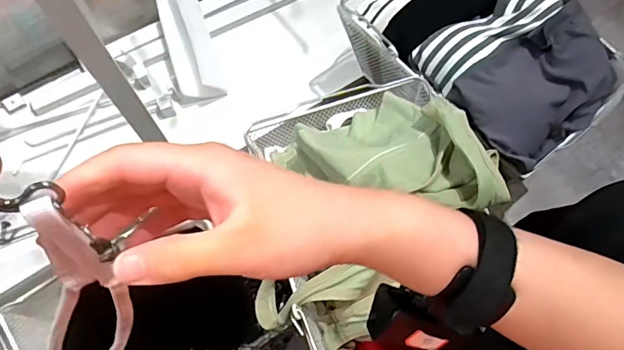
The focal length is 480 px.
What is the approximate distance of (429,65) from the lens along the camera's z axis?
24.27 inches

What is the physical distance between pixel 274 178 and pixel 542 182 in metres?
0.758

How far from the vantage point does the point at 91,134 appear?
775 millimetres

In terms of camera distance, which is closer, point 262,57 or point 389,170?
point 389,170

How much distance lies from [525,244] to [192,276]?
0.166m

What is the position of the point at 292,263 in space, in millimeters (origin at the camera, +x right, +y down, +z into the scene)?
(-8, 39, 210)

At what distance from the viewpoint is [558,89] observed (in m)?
0.567

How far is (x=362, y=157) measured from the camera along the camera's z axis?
19.37 inches

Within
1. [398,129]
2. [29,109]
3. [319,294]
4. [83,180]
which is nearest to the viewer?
[83,180]

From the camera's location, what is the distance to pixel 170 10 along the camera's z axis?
0.835 meters

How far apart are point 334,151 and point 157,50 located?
0.477 m

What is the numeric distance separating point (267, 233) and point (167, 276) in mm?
43

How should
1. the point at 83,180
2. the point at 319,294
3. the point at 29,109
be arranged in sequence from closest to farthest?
the point at 83,180
the point at 319,294
the point at 29,109

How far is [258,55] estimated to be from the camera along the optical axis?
0.849m

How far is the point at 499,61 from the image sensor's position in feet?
1.830

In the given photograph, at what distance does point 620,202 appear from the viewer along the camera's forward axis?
1.052ft

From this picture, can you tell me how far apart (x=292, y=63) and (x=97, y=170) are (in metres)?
0.666

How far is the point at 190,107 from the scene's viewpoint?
2.657 ft

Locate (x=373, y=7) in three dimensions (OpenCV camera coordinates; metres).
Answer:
(0.089, -0.237, 0.686)

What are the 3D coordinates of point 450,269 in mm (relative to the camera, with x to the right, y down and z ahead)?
(71, 48, 234)

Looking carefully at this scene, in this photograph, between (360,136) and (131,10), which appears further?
(131,10)

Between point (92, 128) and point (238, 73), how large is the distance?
244 mm

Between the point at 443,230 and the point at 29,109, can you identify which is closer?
the point at 443,230
